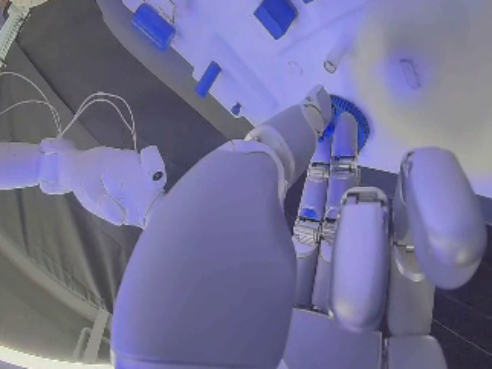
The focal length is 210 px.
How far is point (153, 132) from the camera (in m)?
1.011
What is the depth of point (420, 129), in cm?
13.6
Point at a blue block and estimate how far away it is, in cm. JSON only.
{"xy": [275, 13], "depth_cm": 11.1}
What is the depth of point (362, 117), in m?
0.171
